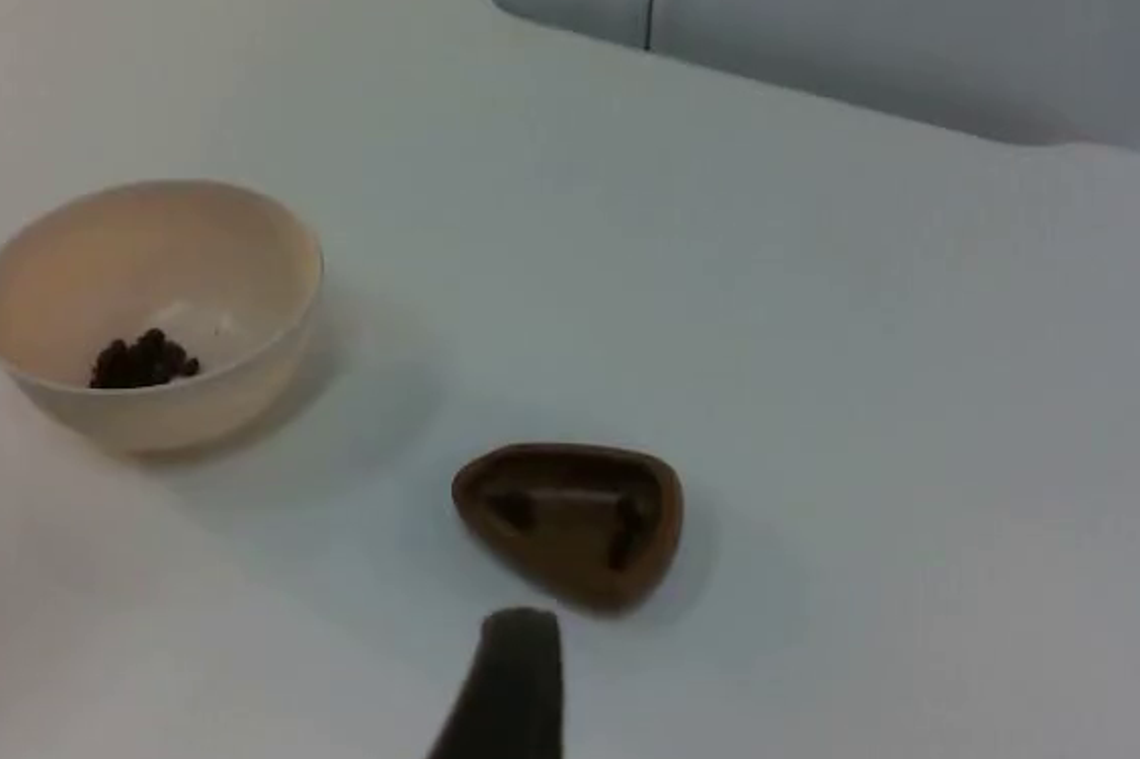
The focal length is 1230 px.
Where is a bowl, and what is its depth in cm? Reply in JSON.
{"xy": [150, 310], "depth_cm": 60.3}
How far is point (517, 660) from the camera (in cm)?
10.4
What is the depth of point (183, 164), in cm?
72.1
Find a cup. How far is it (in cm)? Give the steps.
Position in the image: (572, 525)
Opposite edges: (461, 515), (681, 537)
Size in the image = √((681 − 461)² + (537 − 515)²) = 221 px
Physical size ≈ 9.0 cm
Depth = focal length × physical size ÷ size in the image = 1230 × 9.0 ÷ 221 = 50.1 cm
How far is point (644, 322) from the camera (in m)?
0.614
